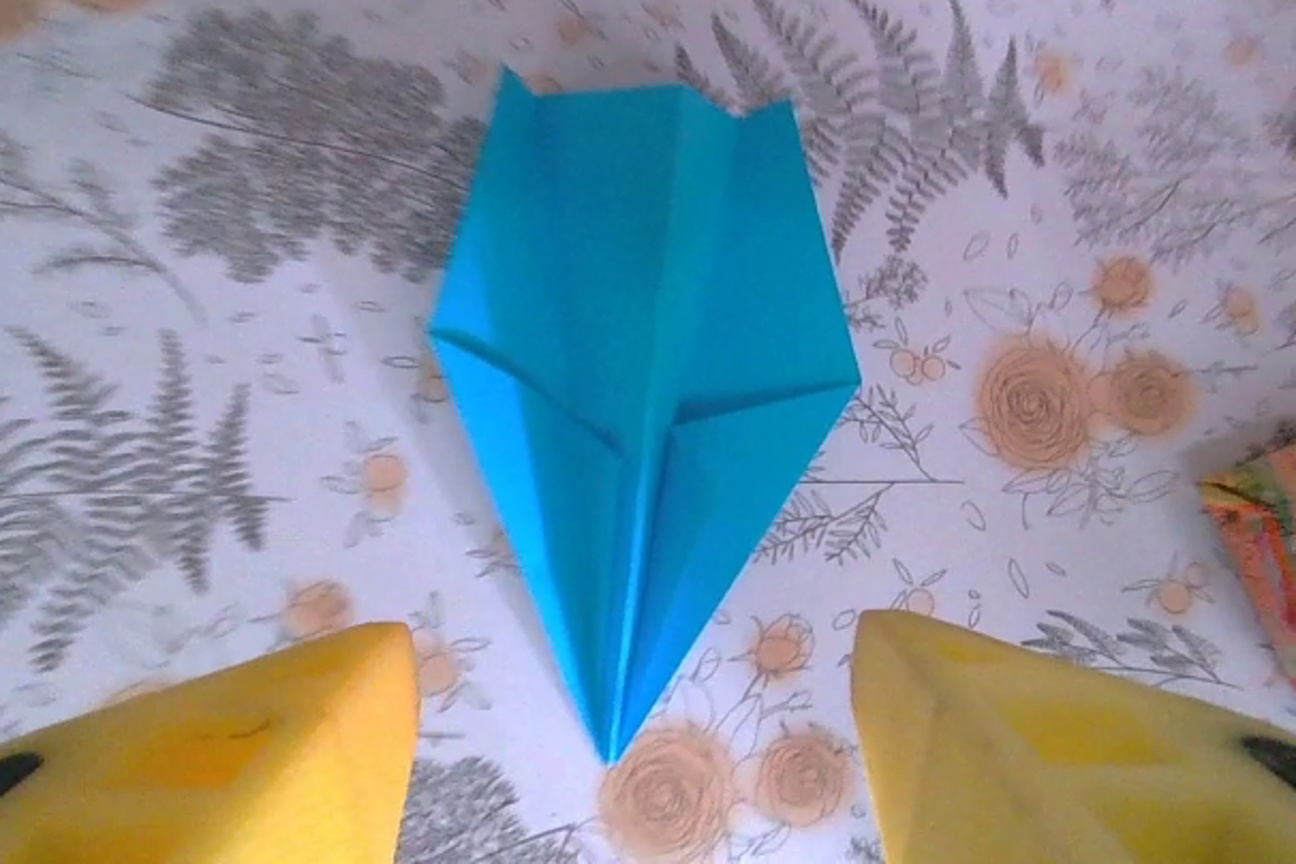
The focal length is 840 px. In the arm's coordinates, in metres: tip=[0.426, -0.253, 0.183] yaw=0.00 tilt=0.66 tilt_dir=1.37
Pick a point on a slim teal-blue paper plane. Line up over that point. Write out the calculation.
Slim teal-blue paper plane: at (642, 334)
Where the gripper would land: (552, 569)
Offset right in the picture: about 0.024 m
Offset up in the picture: about 0.065 m
Picture right, in the arm's axes = (cos(yaw), sin(yaw)) = (cos(0.00), sin(0.00)) = (1.000, 0.000)
Picture up, in the arm's axes = (-sin(yaw), cos(yaw)) = (0.000, 1.000)
Move = offset right * picture right + offset up * picture up = 0.024 * (1.000, 0.000) + 0.065 * (0.000, 1.000) = (0.024, 0.065) m
New position = tip + move = (0.426, -0.253) + (0.024, 0.065) = (0.450, -0.188) m
Length of the move = sqrt(0.024^2 + 0.065^2) = 0.069 m
Lined up already (within 0.02 m)? 0.069 >= 0.02, so no
